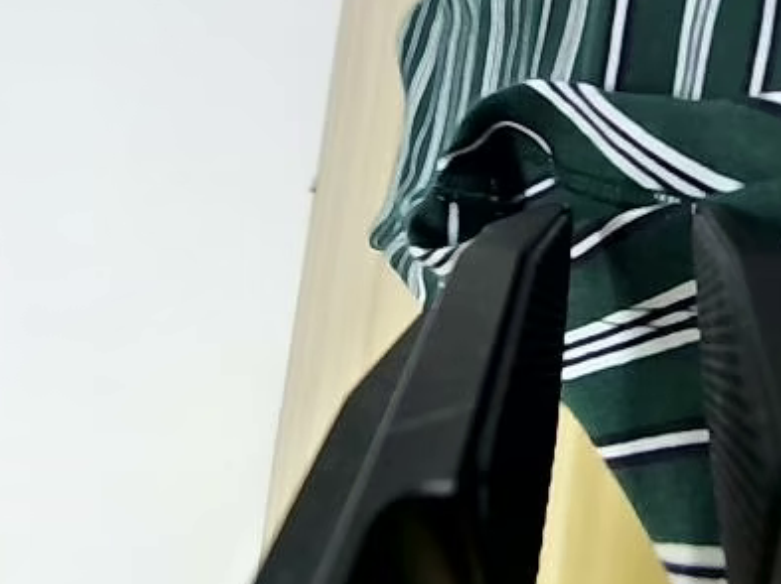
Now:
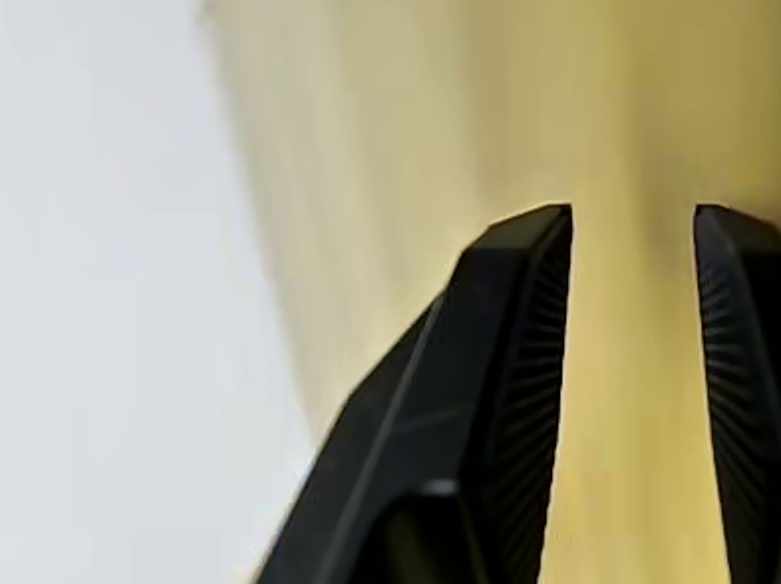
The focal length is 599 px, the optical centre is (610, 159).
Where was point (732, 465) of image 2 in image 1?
on the gripper
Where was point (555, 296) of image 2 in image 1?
on the gripper
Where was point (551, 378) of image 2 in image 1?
on the gripper
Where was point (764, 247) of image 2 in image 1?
on the gripper
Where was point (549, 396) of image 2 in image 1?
on the gripper
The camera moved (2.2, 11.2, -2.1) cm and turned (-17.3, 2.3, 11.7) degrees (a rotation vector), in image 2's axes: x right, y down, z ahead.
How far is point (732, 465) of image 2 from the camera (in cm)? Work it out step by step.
Same point in image 1: it moves with the camera, so can't triangulate
Estimated depth ≈ 6.8 cm
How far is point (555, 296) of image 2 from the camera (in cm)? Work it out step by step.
Same point in image 1: it moves with the camera, so can't triangulate
Estimated depth ≈ 8.1 cm
